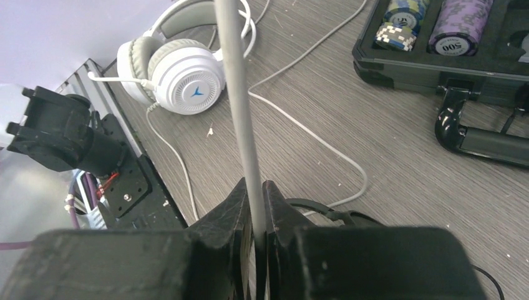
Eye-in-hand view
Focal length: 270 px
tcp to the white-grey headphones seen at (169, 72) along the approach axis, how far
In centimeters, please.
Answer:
20.6 cm.
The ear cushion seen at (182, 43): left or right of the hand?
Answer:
Left.
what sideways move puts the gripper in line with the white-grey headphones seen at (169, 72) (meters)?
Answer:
0.108 m to the left.
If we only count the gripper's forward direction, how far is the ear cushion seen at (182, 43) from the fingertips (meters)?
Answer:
0.243 m.
